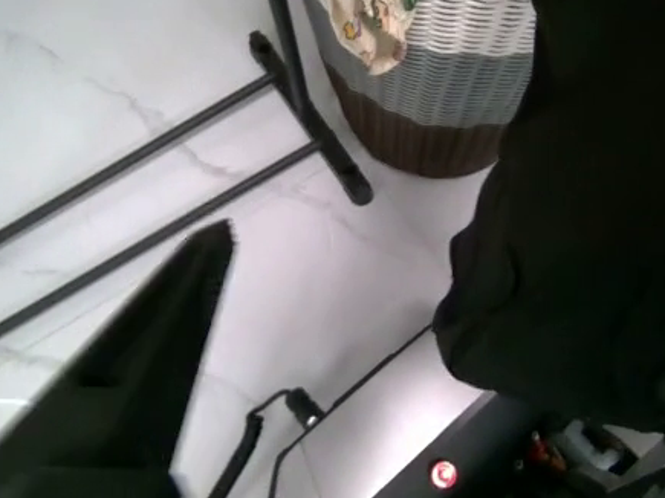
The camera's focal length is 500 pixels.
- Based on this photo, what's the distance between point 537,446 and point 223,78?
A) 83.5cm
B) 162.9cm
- A
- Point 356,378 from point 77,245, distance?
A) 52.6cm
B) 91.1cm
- A
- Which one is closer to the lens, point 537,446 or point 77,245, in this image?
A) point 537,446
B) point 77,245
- A
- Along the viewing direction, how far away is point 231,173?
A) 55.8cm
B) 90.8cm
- B
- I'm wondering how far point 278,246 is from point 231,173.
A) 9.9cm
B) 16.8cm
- B
